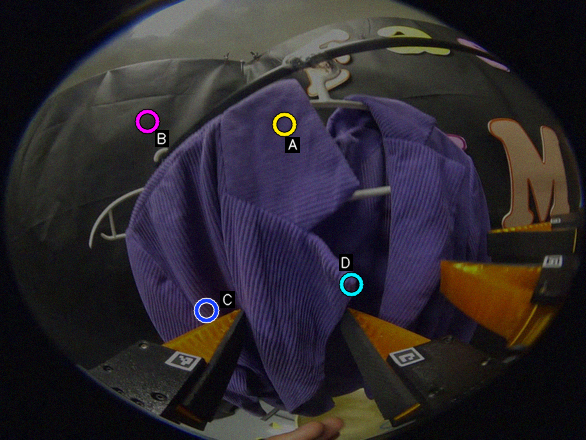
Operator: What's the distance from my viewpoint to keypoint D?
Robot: Estimated at 4.0 inches.
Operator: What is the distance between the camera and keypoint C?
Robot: Maybe 4.9 inches.
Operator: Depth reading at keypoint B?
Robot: Approximately 16.0 inches.
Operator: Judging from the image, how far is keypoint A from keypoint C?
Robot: I'd say 6.4 inches.
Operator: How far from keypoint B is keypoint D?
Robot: Approximately 27.6 inches.
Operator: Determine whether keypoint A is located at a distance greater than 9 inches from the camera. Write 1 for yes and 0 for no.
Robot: 0
